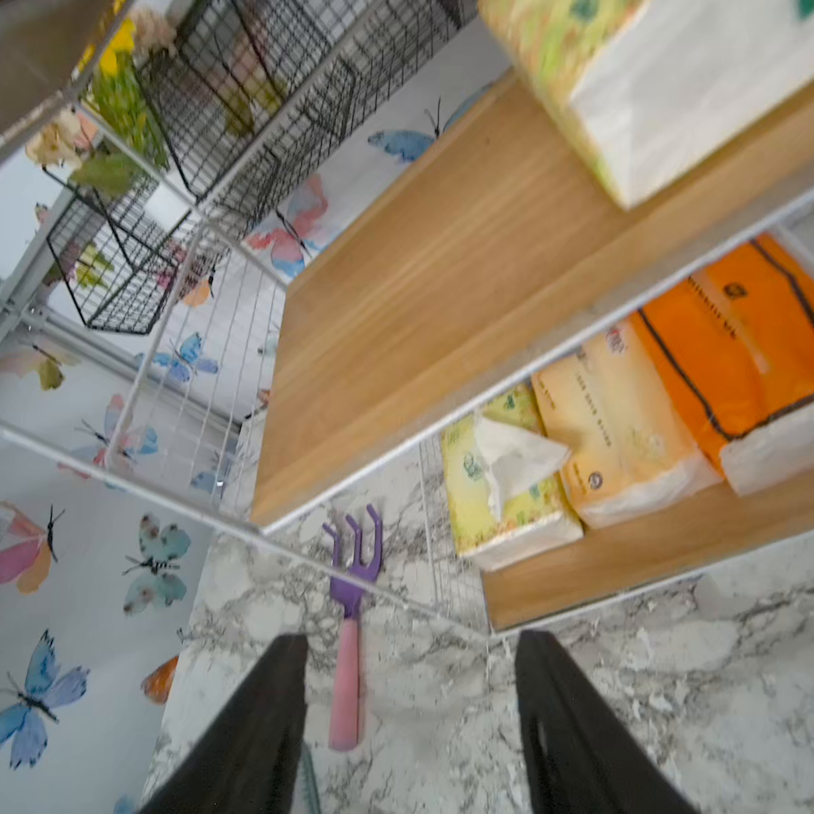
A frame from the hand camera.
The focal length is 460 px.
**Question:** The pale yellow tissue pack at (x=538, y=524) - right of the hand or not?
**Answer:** Yes

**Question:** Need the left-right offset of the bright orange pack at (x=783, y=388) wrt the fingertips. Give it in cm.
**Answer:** Right 20.6 centimeters

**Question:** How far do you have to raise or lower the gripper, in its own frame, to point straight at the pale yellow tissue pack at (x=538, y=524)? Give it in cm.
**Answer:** Down 13.2 centimeters

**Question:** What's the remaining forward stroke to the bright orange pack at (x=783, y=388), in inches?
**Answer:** 6.5 inches

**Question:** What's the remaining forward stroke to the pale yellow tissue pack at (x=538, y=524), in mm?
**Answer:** 198 millimeters

